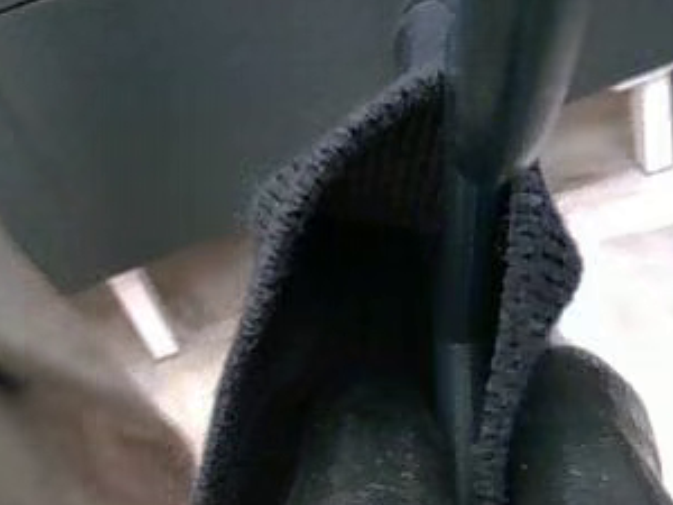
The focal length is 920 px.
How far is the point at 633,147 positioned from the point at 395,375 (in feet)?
4.049

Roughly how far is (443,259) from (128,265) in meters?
0.927

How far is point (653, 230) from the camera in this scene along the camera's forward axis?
111.1 cm

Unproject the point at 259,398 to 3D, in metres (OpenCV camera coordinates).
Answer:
(-0.007, 0.013, 0.078)

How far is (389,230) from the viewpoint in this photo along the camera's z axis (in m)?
0.080

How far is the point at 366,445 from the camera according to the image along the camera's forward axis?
0.066 m

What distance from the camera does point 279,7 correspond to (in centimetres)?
87.4

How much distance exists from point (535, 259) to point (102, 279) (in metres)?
0.945

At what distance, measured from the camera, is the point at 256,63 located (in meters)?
0.896

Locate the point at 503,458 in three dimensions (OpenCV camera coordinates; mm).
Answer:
(13, 15, 66)

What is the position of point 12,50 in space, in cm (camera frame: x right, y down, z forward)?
(-28.9, -17.9, 84.6)

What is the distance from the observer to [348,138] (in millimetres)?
73

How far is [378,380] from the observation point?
2.92 inches

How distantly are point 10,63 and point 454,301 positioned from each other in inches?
33.45

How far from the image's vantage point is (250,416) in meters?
0.078

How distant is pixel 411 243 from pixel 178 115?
849 millimetres

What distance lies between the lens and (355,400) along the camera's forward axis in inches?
2.85
